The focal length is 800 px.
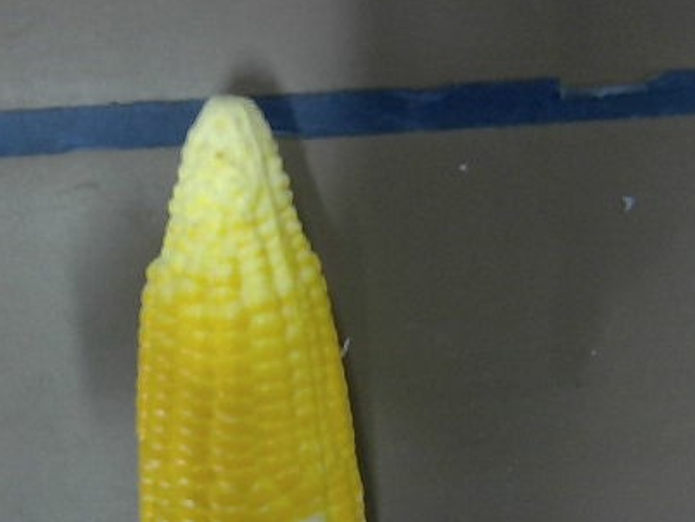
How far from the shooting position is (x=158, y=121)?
0.529 feet

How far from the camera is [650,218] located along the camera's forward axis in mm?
180

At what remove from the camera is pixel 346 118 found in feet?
0.55

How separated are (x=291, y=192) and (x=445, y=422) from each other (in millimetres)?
65

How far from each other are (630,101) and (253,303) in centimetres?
9.0

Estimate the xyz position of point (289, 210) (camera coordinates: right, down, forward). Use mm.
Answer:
(-11, -10, 154)

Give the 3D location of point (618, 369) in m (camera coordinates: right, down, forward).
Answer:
(0.062, 0.025, 0.189)

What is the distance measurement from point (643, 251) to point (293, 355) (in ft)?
0.27

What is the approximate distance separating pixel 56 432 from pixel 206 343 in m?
0.06

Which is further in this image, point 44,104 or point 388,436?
point 388,436

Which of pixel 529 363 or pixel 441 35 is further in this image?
pixel 529 363

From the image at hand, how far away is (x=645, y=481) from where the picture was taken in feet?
0.65

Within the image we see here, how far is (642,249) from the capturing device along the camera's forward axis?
18.1 cm

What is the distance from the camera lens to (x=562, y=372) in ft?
0.62

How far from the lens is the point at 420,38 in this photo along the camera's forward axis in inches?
6.43

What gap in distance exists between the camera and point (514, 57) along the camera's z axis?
16.7cm

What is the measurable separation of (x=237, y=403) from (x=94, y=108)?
66mm

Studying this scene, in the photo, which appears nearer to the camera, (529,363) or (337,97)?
(337,97)

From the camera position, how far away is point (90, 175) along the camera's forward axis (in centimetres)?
16.2

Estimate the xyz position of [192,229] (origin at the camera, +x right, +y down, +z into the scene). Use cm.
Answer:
(-2.9, -0.6, 14.8)

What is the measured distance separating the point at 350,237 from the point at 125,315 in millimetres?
52
